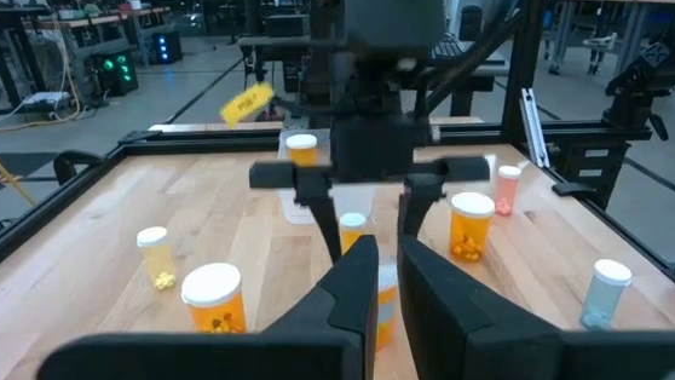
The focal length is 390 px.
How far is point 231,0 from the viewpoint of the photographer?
4815mm

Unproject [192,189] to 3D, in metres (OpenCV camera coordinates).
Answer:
(-0.217, -0.001, 0.598)

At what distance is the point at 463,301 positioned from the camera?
67mm

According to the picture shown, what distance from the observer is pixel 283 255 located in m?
0.45

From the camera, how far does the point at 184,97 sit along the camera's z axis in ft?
13.70

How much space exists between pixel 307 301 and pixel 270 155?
2.138 ft

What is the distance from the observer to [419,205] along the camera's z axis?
11.56 inches

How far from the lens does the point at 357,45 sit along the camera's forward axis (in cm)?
21.7

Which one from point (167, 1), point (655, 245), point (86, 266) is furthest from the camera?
point (167, 1)

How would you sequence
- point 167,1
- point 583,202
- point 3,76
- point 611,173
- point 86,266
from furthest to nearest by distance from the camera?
point 167,1, point 3,76, point 611,173, point 583,202, point 86,266

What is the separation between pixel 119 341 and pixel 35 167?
3.43 meters

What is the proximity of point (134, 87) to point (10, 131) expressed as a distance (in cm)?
133.2

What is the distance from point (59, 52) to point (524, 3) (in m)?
4.25

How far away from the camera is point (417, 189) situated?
0.29 metres

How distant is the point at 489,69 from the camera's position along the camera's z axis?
985mm

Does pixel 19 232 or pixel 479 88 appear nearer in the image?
pixel 19 232

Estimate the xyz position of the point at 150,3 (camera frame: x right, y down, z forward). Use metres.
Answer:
(-2.183, -2.187, 4.615)

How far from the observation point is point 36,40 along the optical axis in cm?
356.2

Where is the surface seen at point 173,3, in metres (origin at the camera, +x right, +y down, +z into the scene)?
(-1.959, -2.239, 4.717)

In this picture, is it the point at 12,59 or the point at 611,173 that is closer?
the point at 611,173

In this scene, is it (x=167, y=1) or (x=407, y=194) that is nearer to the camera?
(x=407, y=194)

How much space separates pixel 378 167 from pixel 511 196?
0.31m

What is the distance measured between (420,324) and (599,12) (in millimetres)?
5067
